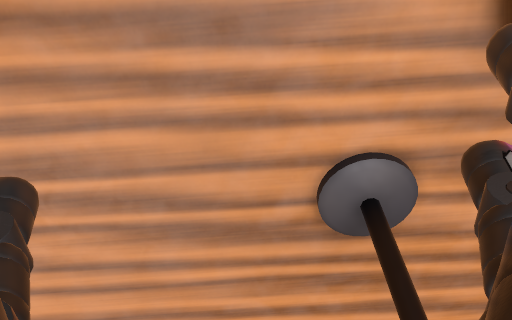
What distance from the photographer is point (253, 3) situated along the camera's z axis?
399mm

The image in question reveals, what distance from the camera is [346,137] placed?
1.576 ft

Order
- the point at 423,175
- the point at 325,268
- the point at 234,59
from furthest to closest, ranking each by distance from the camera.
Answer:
the point at 325,268 > the point at 423,175 > the point at 234,59

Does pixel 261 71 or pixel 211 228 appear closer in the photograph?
pixel 261 71

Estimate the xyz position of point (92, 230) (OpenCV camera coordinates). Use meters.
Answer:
(-0.188, 0.081, 0.536)

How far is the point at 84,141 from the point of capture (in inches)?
18.46

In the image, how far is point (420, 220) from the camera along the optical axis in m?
0.55

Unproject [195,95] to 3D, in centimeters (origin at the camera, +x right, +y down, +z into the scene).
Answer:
(-5.8, -6.1, 44.6)

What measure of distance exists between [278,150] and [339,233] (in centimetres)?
14.3

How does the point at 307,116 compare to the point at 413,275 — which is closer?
the point at 307,116

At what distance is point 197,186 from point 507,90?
0.42 m

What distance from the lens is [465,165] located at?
5.59 inches

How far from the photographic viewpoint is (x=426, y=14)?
1.349 feet

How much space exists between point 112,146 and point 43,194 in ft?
0.34

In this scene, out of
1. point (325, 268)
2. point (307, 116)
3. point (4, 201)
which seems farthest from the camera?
point (325, 268)

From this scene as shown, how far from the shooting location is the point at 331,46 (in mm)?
424

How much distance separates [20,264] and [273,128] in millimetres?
367

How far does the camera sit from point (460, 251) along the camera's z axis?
0.58 m

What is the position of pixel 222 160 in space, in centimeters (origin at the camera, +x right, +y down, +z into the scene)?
(-3.5, 0.1, 49.0)

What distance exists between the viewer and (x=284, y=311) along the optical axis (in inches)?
25.00

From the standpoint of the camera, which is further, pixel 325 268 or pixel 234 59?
pixel 325 268

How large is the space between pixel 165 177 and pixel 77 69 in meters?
0.14

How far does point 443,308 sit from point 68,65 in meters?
0.56
